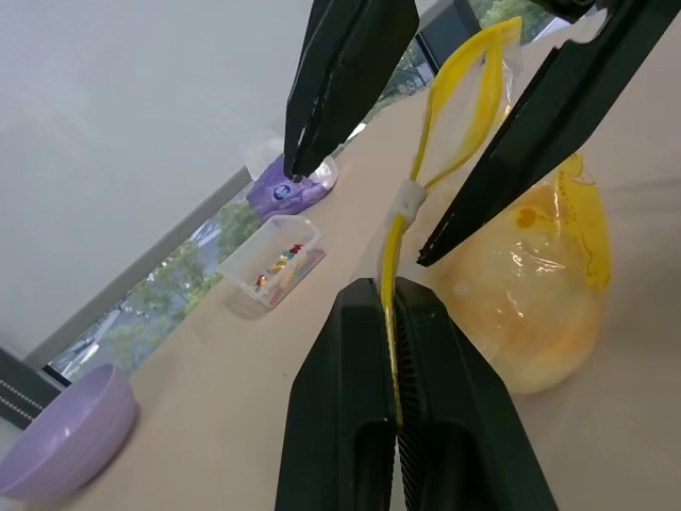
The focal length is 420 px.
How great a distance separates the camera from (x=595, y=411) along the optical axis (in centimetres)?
15.6

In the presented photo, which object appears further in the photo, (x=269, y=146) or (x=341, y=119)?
(x=269, y=146)

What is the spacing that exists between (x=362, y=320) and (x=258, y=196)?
52.2cm

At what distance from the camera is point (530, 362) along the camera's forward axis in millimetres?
142

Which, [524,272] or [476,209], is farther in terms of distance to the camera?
[524,272]

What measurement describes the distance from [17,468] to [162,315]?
1.276 feet

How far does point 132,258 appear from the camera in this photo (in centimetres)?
67.8

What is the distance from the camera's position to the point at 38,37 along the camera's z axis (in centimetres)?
57.4

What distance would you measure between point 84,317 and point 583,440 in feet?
2.25

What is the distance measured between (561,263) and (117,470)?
1.213 ft

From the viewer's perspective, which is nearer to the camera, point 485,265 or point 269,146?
point 485,265

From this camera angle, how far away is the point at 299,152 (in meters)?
0.10

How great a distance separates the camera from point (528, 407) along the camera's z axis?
0.559ft

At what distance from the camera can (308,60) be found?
0.09 meters

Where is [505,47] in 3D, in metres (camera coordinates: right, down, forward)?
(0.041, -0.053, 0.106)

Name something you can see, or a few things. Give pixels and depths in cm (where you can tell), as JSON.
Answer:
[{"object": "clear plastic bag", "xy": [532, 277]}, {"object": "orange snack", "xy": [527, 320], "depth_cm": 13.8}]

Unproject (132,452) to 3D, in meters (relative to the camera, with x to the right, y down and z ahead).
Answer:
(-0.177, 0.165, 0.345)

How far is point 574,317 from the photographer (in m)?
0.14
